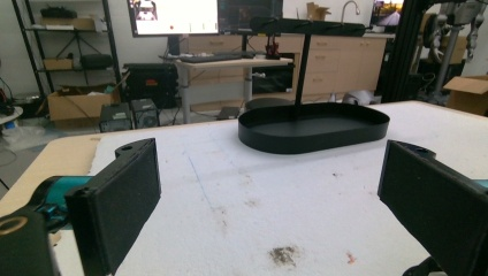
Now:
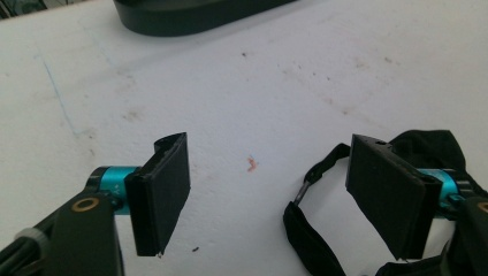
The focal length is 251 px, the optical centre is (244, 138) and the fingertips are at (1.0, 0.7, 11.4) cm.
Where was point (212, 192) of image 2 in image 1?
[319, 272]
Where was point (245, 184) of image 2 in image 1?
[347, 272]
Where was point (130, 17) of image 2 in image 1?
[247, 136]
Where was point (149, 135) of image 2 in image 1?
[265, 219]
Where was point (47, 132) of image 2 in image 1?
[193, 203]
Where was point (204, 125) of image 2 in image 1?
[307, 221]
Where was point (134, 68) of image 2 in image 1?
[250, 171]
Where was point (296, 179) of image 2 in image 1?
out of view
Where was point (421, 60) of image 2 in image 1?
out of view
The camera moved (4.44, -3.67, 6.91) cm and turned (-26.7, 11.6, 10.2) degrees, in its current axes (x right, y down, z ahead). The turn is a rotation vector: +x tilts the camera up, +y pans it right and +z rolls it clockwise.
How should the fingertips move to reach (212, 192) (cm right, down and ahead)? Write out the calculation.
Match in image 1: (319, 272)
Lens distortion: small
Corrected for the turn = (319, 272) rotated by (26.7, -11.6, -10.2) degrees = (270, 133)
Disparity in y = 133 − 192 = -59 px
Pixels from centre = 133 − 138 = -5 px
Depth = (focal length × move down − pixels from centre × move ahead) ÷ disparity = (251 × (-3.67) − (-5) × 6.91) ÷ (-59) = (-921.17 − (-34.55)) ÷ (-59) = -886.62 ÷ (-59) = 15.0 cm
Right of the camera = (x − centre x) × depth ÷ focal length = (212 − 244) × 15.0 ÷ 251 = -1.9 cm
Down from the camera = (y − centre y) × depth ÷ focal length = (192 − 138) × 15.0 ÷ 251 = 3.2 cm
From the fingertips = (right, down, depth) − fingertips = (-1.9, 3.2, 15.0) − (1.0, 0.7, 11.4) = (-2.9, 2.5, 3.6) cm
Between the fingers? no
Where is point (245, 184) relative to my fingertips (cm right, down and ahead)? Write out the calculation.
Match in image 1: (347, 272)
Lens distortion: small
Corrected for the turn = (347, 272) rotated by (26.7, -11.6, -10.2) degrees = (292, 128)
Disparity in y = 128 − 184 = -56 px
Pixels from centre = 128 − 138 = -10 px
Depth = (focal length × move down − pixels from centre × move ahead) ÷ disparity = (251 × (-3.67) − (-10) × 6.91) ÷ (-56) = (-921.17 − (-69.1)) ÷ (-56) = -852.07 ÷ (-56) = 15.2 cm
Right of the camera = (x − centre x) × depth ÷ focal length = (245 − 244) × 15.2 ÷ 251 = 0.1 cm
Down from the camera = (y − centre y) × depth ÷ focal length = (184 − 138) × 15.2 ÷ 251 = 2.8 cm
From the fingertips = (right, down, depth) − fingertips = (0.1, 2.8, 15.2) − (1.0, 0.7, 11.4) = (-0.9, 2.1, 3.8) cm
Between the fingers? no
